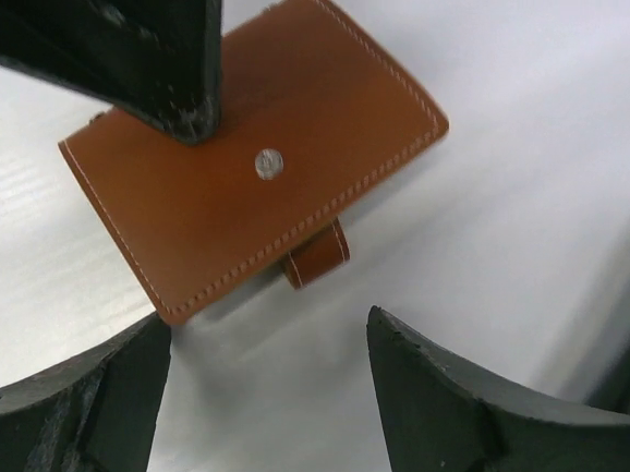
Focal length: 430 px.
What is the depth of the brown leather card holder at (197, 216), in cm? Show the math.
Actual size ≈ 10.4 cm
Edges: (123, 253), (405, 71)
Size in the image = √((405 − 123)² + (253 − 71)²) = 336 px
Distance = focal length × actual size ÷ size in the image = 430 × 10.4 ÷ 336 = 13.3 cm
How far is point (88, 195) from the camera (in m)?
0.13
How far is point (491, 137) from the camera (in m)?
0.16
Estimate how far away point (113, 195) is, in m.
0.13
